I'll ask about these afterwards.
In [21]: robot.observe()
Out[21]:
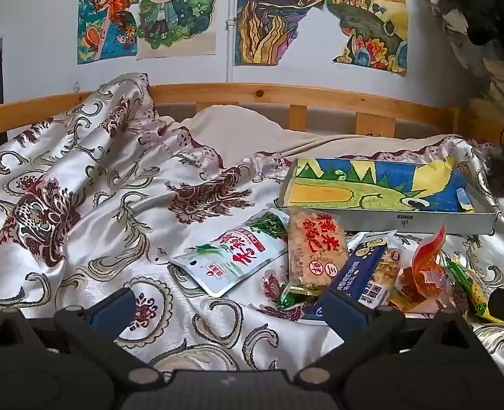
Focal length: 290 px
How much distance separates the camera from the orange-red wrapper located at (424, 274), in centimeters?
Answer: approx. 22.9 cm
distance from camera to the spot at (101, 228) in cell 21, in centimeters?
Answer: approx. 31.6 cm
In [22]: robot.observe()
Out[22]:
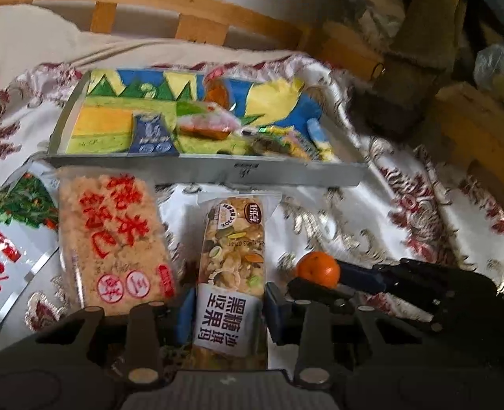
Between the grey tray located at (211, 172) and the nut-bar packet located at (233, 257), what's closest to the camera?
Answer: the nut-bar packet
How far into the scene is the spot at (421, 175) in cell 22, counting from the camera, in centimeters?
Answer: approx. 39.1 cm
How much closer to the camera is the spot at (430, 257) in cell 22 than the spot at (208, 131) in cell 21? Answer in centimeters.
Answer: 34.9 cm
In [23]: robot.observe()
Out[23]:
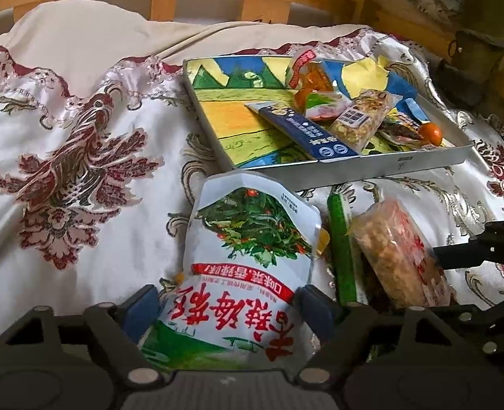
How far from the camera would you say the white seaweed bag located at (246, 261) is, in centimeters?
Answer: approx. 14.4 cm
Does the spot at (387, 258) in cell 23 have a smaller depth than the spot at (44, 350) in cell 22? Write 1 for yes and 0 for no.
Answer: 0
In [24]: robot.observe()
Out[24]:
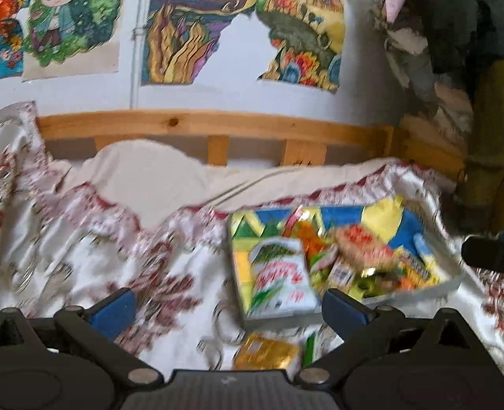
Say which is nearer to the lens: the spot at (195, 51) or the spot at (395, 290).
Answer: the spot at (395, 290)
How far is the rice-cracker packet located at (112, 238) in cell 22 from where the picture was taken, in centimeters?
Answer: approx. 15.4 cm
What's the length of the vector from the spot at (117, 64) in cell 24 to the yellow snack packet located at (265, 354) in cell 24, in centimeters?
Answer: approx. 65.4 cm
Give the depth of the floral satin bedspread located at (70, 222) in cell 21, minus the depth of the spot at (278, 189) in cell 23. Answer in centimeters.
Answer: 14.9 cm
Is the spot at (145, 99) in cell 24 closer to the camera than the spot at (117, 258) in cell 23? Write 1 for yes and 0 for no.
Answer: 0
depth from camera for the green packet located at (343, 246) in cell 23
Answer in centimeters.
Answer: approx. 19.0 cm
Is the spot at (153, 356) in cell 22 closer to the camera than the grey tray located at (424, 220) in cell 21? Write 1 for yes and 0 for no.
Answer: 1
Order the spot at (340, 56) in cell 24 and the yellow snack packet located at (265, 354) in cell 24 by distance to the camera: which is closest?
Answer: the yellow snack packet located at (265, 354) in cell 24
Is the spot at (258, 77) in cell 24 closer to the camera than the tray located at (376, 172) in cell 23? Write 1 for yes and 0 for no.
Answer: 0
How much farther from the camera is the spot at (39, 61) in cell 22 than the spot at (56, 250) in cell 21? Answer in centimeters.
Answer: 7.3 cm
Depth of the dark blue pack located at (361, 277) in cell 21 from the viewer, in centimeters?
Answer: approx. 25.4 cm
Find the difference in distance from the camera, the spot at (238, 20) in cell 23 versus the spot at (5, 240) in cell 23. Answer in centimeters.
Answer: approx. 40.8 cm
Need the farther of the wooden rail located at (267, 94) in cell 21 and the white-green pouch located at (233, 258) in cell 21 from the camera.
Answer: the wooden rail
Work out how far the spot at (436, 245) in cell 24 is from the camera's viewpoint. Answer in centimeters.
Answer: approx. 43.8 cm
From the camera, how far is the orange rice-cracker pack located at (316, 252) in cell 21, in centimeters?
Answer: approx. 29.7 cm
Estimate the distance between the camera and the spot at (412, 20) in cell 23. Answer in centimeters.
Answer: approx. 52.9 cm
